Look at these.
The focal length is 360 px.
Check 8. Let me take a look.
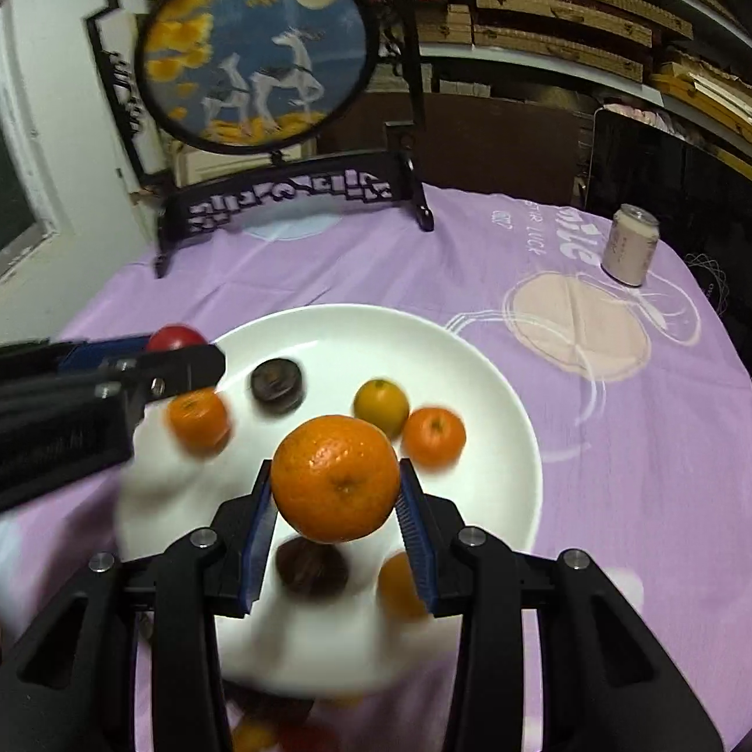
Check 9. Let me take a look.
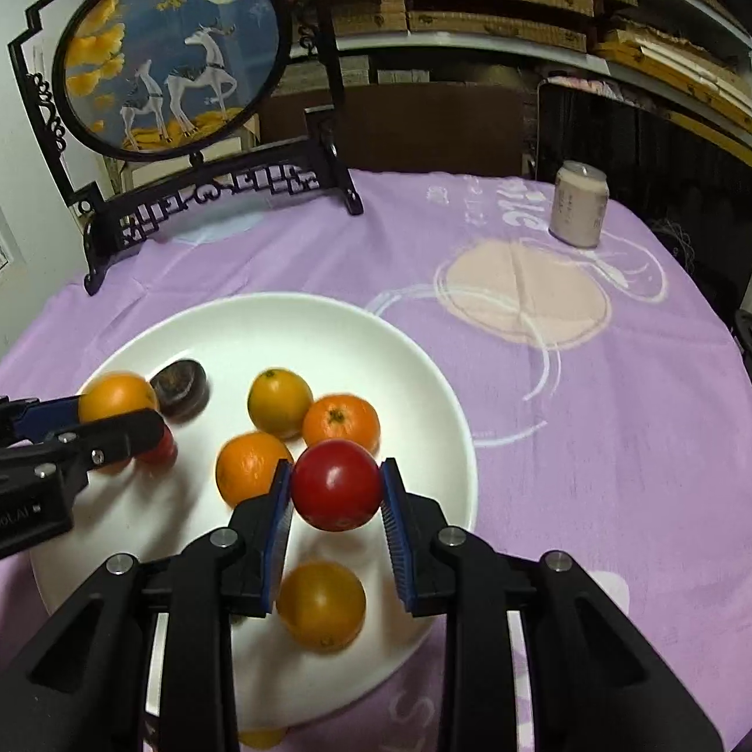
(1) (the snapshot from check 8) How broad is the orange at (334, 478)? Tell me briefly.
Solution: 3.8 centimetres, roughly.
